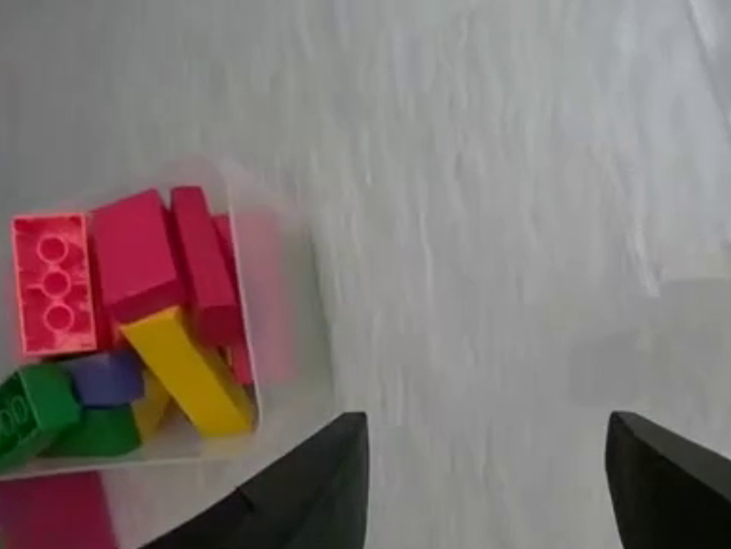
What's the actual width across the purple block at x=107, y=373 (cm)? 2.4cm
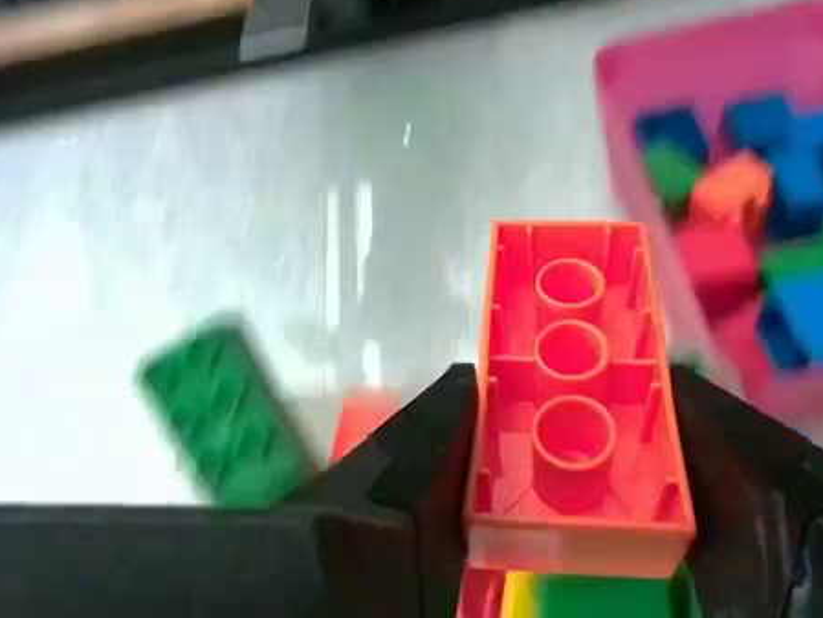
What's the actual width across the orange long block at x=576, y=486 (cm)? 3.0cm
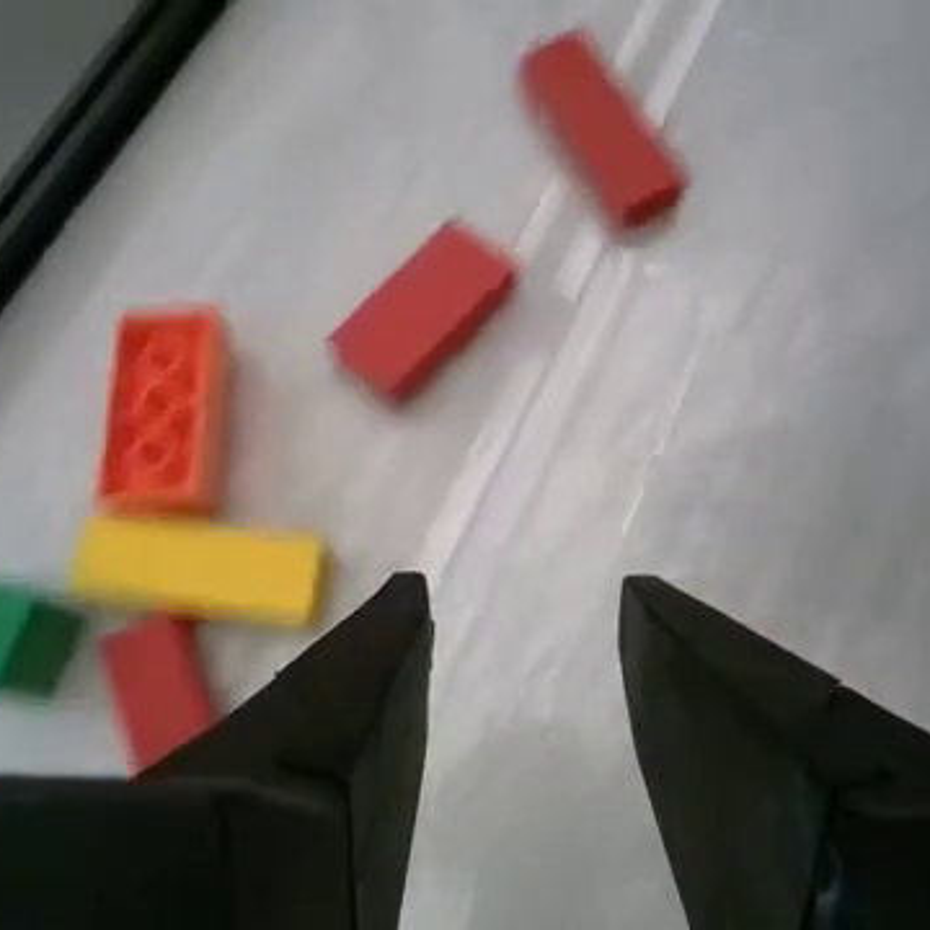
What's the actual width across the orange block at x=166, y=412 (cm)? 3.6cm
